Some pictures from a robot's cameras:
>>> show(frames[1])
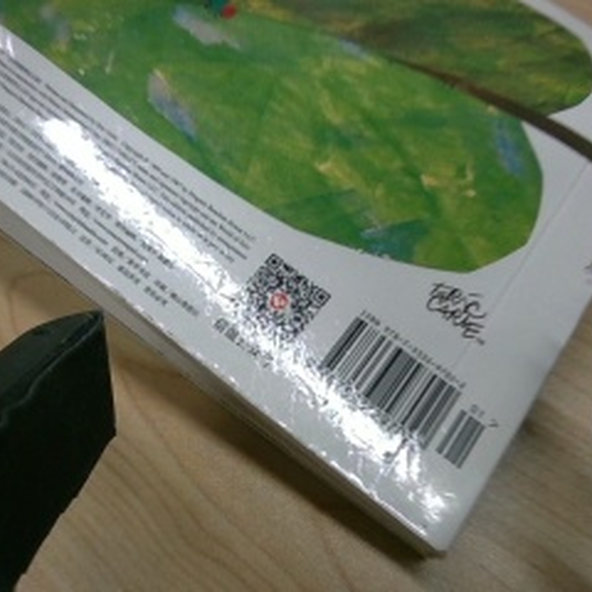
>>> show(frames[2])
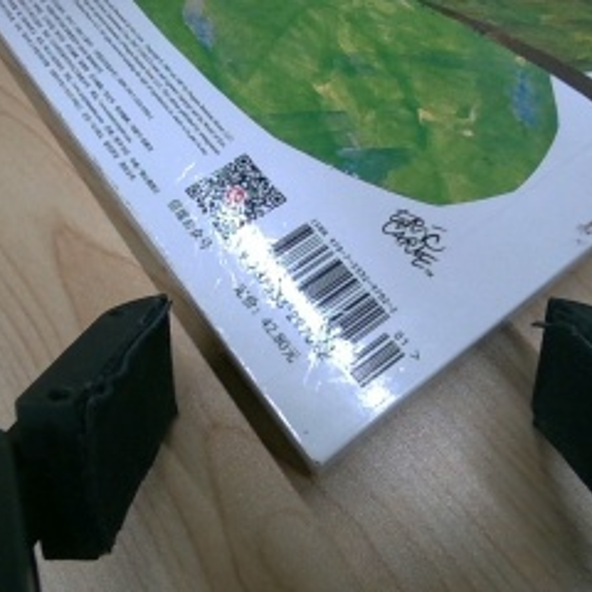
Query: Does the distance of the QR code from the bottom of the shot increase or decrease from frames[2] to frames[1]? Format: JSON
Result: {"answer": "decrease"}
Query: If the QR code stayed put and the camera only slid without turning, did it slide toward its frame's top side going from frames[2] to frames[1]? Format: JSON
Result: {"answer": "yes"}
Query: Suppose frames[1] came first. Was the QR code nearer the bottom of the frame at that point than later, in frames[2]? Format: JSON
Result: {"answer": "yes"}
